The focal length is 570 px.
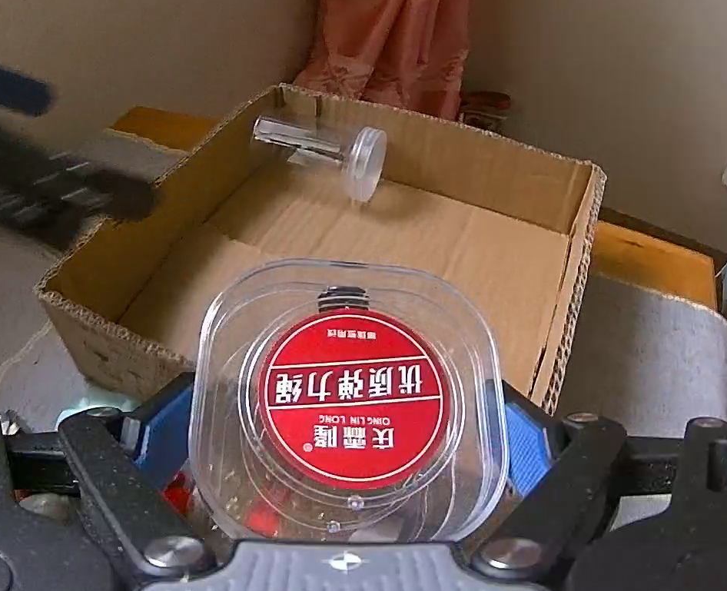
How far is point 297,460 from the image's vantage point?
0.115m

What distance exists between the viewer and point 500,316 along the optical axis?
344 mm

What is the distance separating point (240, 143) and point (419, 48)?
53.5 centimetres

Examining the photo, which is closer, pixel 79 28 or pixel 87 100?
pixel 79 28

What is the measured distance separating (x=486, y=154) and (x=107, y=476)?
35.5cm

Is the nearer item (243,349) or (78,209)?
(243,349)

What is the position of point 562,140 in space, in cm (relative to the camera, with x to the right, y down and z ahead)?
(43.3, -32.9, 115.0)

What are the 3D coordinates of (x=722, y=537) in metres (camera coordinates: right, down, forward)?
(0.044, 0.030, 0.055)

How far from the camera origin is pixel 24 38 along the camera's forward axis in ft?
1.363

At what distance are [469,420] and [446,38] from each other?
34.60 inches

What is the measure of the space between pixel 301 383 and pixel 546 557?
0.074m

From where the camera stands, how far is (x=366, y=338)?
12.9cm

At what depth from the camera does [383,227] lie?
1.299 feet

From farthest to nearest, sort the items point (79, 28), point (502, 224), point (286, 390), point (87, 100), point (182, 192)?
1. point (87, 100)
2. point (79, 28)
3. point (502, 224)
4. point (182, 192)
5. point (286, 390)

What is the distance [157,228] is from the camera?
0.340 m

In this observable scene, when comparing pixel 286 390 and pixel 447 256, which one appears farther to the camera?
pixel 447 256

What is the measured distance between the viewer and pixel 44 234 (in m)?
0.145

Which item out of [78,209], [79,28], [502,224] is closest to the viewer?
[78,209]

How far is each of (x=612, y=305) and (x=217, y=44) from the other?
59.7cm

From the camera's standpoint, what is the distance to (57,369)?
31.8 centimetres

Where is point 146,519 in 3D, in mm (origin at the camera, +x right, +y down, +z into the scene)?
(-27, 28, 64)

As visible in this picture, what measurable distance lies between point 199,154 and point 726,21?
999mm

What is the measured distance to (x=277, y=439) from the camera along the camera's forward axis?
115mm
